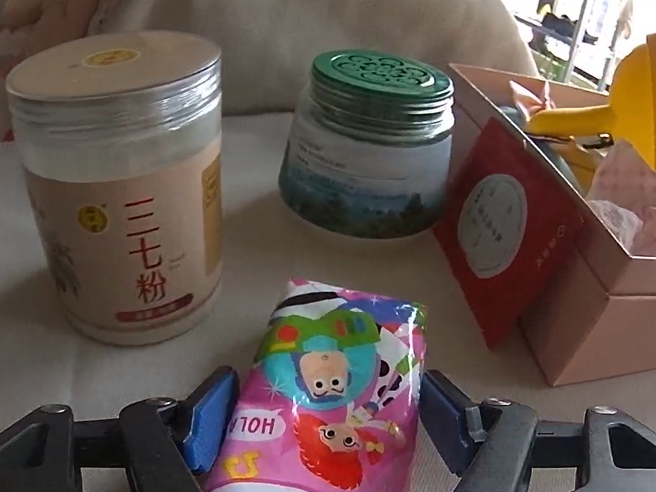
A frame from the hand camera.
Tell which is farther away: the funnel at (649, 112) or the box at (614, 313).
funnel
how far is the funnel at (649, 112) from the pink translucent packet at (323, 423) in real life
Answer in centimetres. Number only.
20.9
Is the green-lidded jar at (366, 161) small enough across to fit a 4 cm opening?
No
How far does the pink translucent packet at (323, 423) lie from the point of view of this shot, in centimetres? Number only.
11.9
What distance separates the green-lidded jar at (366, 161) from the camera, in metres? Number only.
0.196
